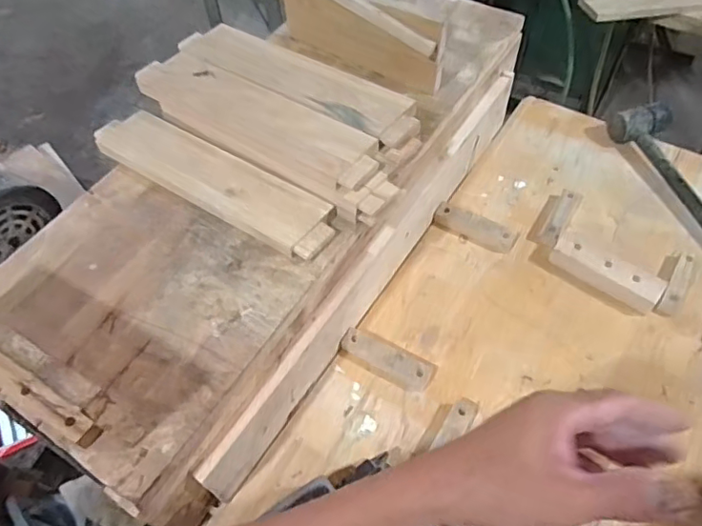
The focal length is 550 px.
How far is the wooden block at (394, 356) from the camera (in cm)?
65.5
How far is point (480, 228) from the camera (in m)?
0.750
